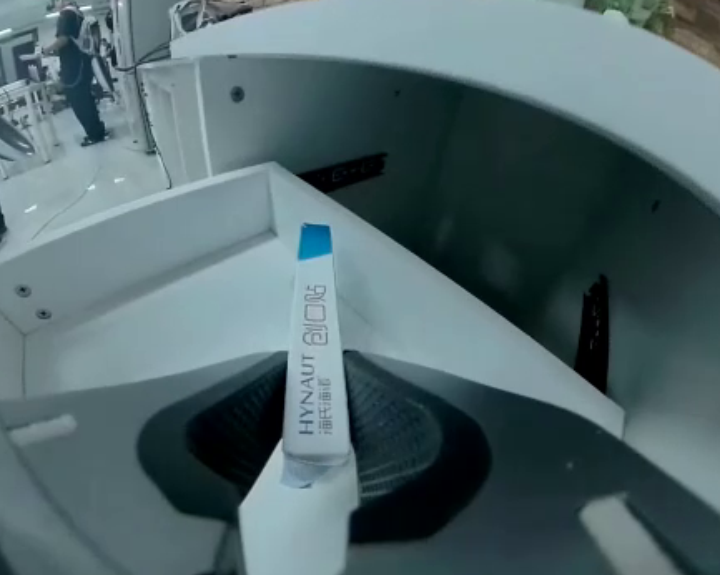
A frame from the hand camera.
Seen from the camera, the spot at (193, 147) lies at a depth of 56.0 centimeters.
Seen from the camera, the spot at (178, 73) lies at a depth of 38.2 centimeters.
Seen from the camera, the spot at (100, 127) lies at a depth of 155.3 centimeters.
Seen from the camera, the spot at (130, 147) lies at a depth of 150.6 centimeters.
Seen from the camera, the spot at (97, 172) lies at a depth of 119.5 centimeters.
